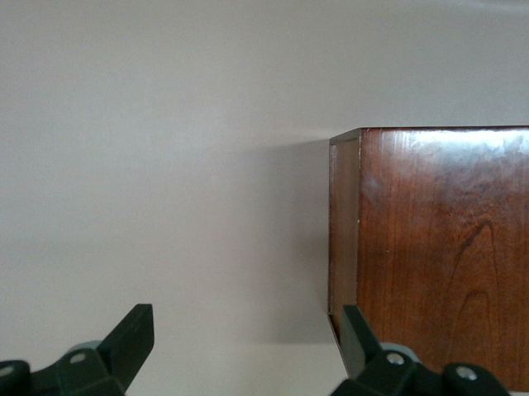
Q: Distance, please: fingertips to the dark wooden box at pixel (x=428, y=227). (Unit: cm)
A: 31.1 centimetres.
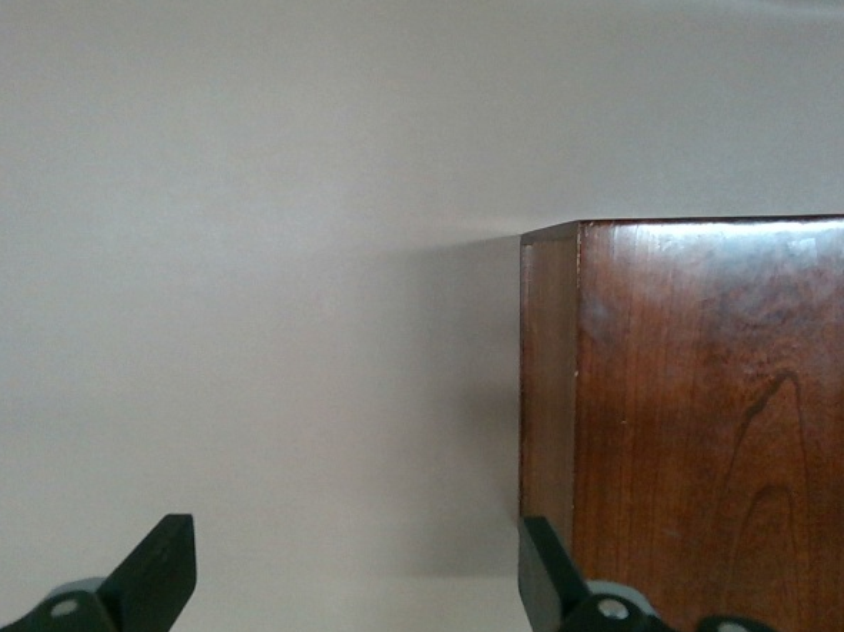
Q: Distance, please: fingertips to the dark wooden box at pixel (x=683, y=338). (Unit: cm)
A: 33.9 centimetres.
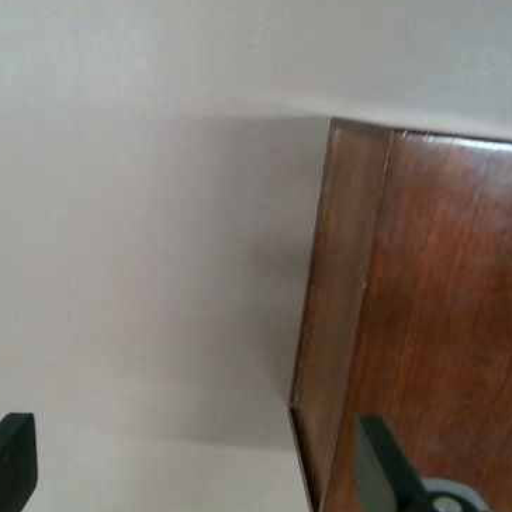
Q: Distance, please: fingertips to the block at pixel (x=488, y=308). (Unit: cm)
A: 31.2 centimetres.
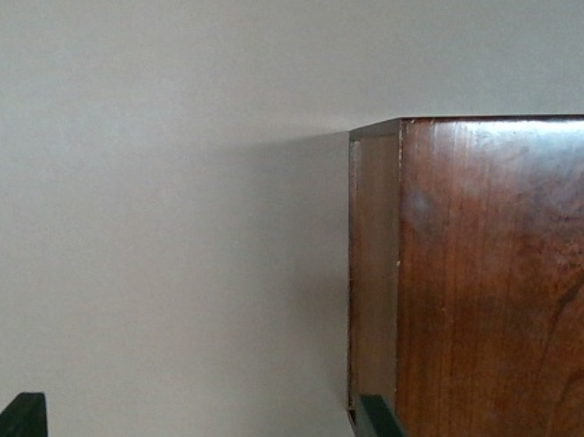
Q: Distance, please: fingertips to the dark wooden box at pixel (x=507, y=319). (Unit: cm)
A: 34.2 centimetres.
